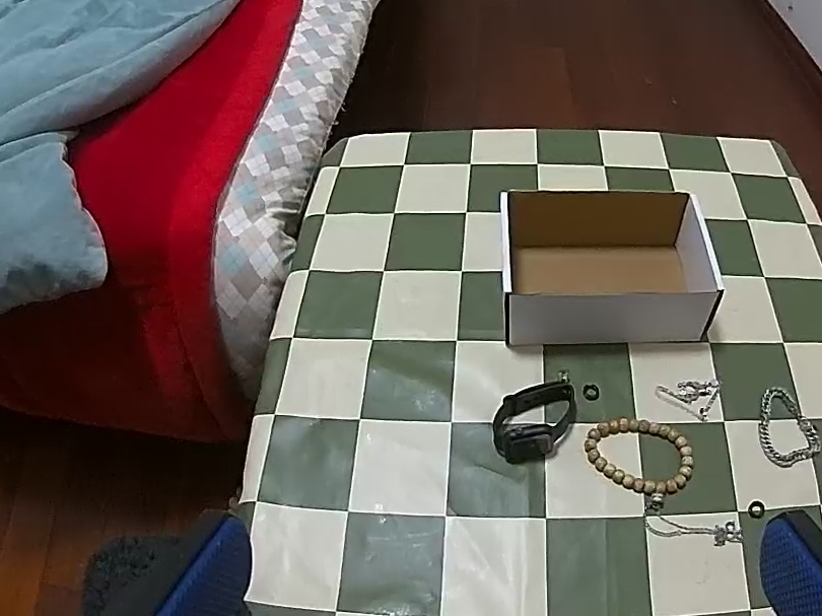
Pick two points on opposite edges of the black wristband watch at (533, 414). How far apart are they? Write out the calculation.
Physical size ≈ 5.8 cm
Opposite edges: (528, 388), (542, 459)
Size in pixels = √((542 - 528)² + (459 - 388)²) = 72 px
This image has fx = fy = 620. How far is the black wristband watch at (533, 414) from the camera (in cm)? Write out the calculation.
Depth = focal length · physical size / size in pixels = 620 · 5.8 / 72 = 49.9 cm
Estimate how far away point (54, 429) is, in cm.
95.2
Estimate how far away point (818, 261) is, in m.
0.60
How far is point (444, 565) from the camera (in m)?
0.43
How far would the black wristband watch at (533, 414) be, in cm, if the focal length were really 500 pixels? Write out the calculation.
Depth = focal length · physical size / size in pixels = 500 · 5.8 / 72 = 40.3 cm
